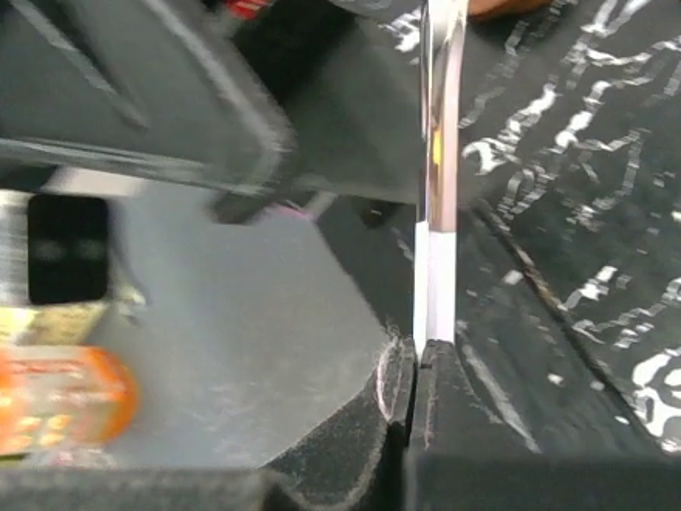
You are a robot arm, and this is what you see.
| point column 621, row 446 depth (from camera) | 40 cm |
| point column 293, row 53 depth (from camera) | 23 cm |
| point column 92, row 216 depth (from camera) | 28 cm |
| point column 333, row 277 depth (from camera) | 58 cm |
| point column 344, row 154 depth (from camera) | 24 cm |
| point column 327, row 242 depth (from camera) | 59 cm |
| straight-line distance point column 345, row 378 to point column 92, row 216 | 32 cm |
